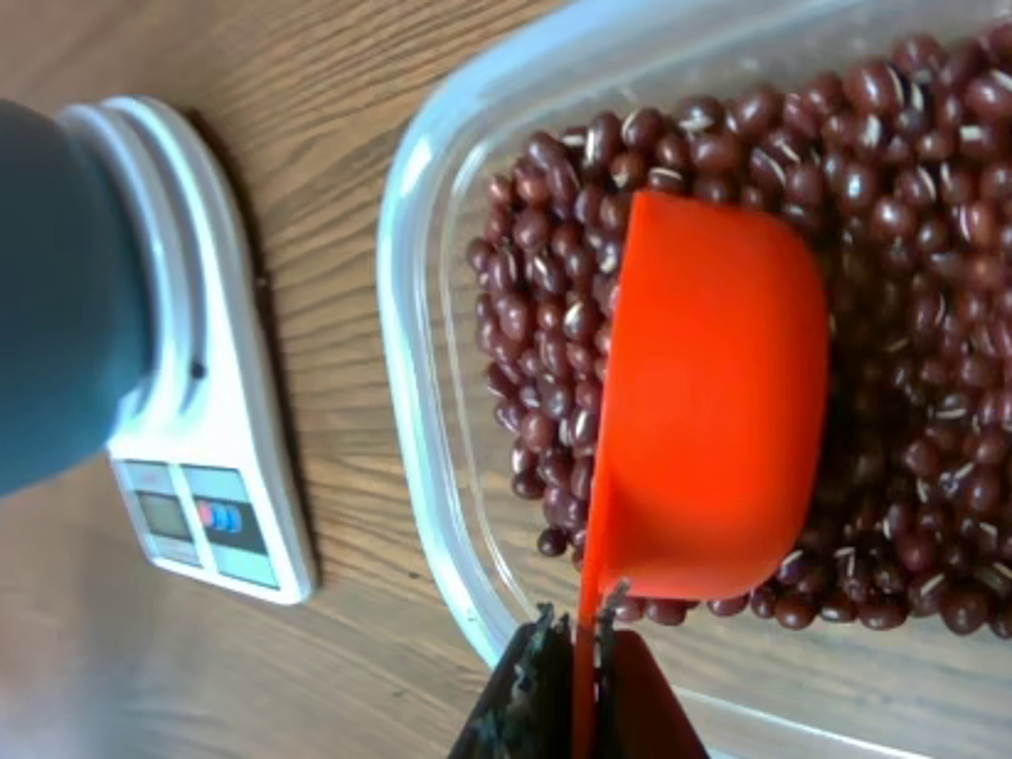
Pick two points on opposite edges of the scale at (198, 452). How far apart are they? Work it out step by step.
Actual size: about 21.5 cm
Opposite edges: (126, 97), (228, 587)
Apparent size = sqrt((228 - 126)^2 + (587 - 97)^2) = 501 px
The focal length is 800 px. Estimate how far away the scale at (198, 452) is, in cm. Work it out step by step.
Depth = focal length * actual size / apparent size = 800 * 21.5 / 501 = 34.3 cm
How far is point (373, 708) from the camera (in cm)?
32.8
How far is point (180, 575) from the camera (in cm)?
44.2
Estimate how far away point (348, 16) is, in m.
0.262
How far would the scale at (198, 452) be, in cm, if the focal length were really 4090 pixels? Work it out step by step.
Depth = focal length * actual size / apparent size = 4090 * 21.5 / 501 = 175.5 cm
